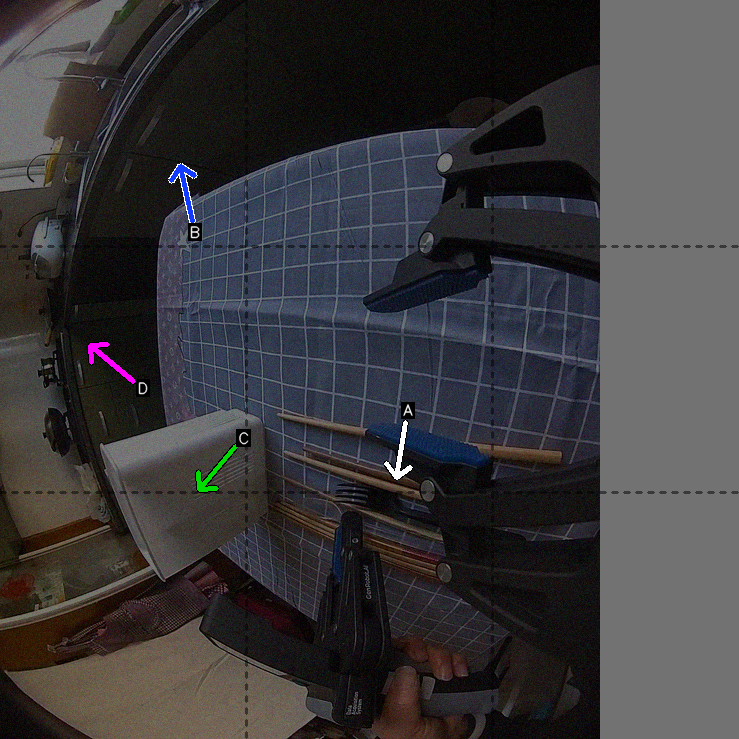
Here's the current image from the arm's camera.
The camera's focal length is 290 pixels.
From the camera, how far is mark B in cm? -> 58.1 centimetres
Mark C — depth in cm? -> 22.9 centimetres
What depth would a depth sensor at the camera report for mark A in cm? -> 20.4 centimetres
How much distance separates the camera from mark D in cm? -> 136.6 centimetres
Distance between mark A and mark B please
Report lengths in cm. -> 86.2 centimetres
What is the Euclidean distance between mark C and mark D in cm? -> 167.8 centimetres
